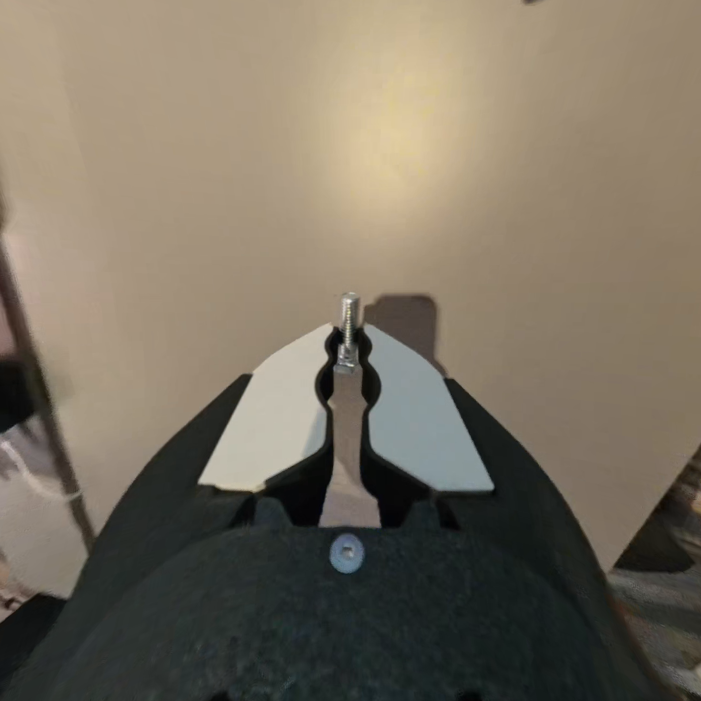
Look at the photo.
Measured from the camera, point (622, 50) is 15 centimeters away.
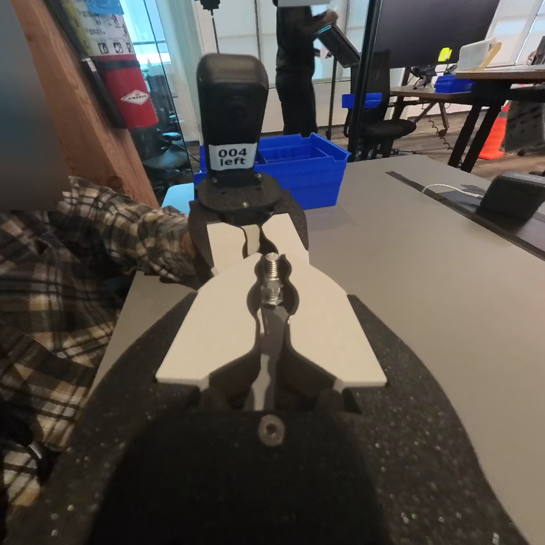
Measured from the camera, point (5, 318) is 20 centimeters away.
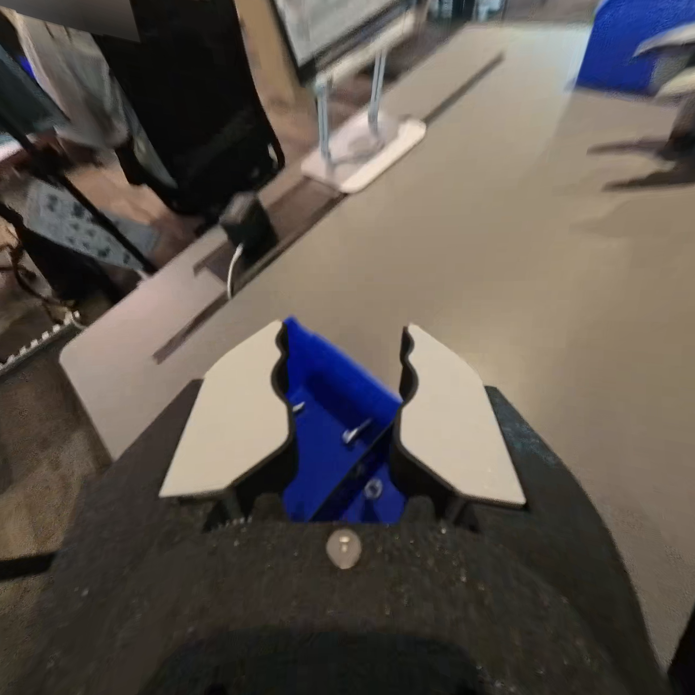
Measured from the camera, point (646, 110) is 49 centimeters away.
